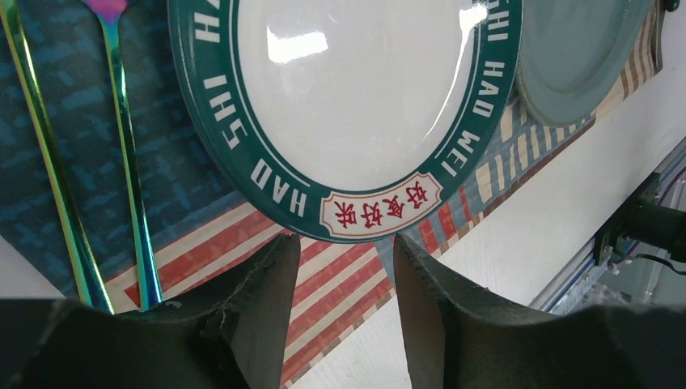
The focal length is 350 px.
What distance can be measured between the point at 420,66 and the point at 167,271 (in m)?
0.169

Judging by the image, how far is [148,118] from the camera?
0.137 metres

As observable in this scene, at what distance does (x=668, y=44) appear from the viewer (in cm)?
41.4

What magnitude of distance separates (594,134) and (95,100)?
44.0 cm

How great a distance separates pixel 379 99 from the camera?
0.625 ft

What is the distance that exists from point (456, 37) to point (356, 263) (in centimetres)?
15.0

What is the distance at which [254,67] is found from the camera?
147mm

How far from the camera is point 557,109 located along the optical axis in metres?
0.287

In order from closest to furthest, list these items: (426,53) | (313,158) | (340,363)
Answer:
(313,158)
(426,53)
(340,363)

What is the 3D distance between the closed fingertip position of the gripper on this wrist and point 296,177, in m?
0.042

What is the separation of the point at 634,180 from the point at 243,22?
0.607 meters

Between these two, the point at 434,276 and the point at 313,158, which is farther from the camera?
the point at 313,158

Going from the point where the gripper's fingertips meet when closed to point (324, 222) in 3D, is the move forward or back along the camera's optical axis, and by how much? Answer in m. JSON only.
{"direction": "forward", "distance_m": 0.026}

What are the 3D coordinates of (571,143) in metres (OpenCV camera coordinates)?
(0.223, -0.055, 0.346)

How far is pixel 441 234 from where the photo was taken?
264mm

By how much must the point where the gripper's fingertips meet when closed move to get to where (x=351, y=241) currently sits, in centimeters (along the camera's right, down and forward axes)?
(0.4, 0.4, 3.7)

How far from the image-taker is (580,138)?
14.13 inches

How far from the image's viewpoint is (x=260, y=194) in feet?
0.493

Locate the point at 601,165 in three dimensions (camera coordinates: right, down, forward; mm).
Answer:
(308, -39, 422)

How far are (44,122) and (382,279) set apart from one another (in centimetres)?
19.3

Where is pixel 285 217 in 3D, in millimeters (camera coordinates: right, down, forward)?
(-28, 9, 159)

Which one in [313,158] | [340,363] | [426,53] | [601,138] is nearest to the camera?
[313,158]

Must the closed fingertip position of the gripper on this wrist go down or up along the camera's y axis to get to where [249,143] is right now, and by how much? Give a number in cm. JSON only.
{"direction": "up", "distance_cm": 4.2}

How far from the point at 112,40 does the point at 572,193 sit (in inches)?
17.27

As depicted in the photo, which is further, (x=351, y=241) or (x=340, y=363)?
(x=340, y=363)

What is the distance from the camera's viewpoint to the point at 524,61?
237 millimetres

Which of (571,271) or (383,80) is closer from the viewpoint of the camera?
(383,80)
